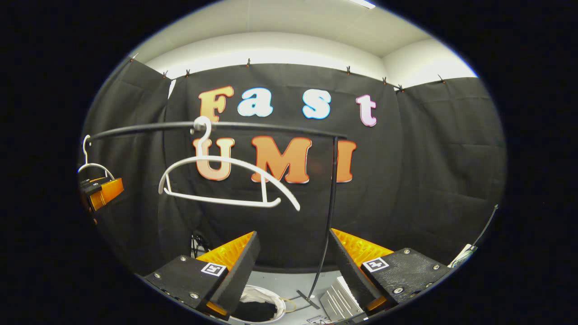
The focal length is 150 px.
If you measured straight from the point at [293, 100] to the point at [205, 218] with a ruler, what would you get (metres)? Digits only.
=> 1.215
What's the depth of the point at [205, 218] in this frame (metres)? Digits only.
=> 0.951
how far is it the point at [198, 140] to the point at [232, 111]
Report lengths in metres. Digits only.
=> 0.326
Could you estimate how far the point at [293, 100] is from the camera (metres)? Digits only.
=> 0.880
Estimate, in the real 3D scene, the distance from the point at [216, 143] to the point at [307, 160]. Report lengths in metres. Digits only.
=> 0.608
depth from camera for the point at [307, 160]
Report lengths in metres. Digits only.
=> 0.908
